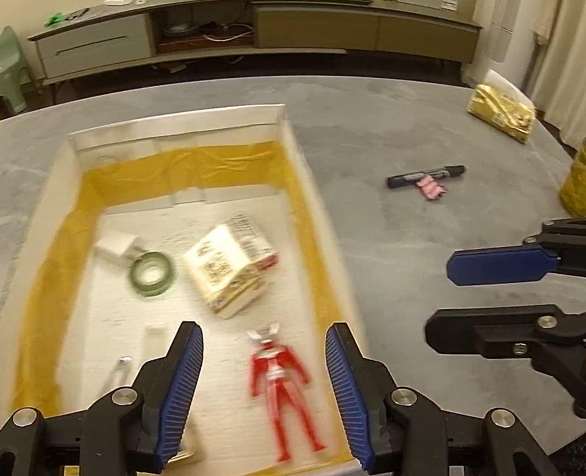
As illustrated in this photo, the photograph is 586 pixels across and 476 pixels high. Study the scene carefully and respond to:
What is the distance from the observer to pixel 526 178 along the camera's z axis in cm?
47.4

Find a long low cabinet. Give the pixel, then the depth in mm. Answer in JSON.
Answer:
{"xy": [264, 22], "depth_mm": 1323}

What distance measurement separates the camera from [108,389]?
0.249 metres

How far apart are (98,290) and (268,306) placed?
0.176 meters

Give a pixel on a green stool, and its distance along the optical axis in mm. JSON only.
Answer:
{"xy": [2, 70], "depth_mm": 1183}

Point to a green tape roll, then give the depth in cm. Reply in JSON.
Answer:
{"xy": [151, 274], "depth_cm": 32.1}

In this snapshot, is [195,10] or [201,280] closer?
[201,280]

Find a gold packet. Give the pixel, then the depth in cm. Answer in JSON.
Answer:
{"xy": [503, 112], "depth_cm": 54.0}

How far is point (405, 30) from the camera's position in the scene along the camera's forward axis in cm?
139.4

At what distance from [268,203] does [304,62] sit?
1499 mm

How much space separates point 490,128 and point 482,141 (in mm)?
69

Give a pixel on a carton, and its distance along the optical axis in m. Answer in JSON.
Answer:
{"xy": [230, 267], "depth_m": 0.298}

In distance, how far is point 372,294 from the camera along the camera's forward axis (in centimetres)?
33.0

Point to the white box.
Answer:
(320,197)

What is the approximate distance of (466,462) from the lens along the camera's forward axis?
67 millimetres

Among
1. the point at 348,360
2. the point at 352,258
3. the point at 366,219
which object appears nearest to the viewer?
the point at 348,360

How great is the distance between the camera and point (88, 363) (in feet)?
0.854

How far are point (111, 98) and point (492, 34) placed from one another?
6.023ft

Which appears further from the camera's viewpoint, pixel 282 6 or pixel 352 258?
pixel 282 6

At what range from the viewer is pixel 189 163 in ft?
1.137

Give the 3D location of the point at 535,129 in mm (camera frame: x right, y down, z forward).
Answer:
(536, -234, 594)

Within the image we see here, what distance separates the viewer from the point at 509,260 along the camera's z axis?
149 mm

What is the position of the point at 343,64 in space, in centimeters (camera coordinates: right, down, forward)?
(27.3, -89.5, 162.1)
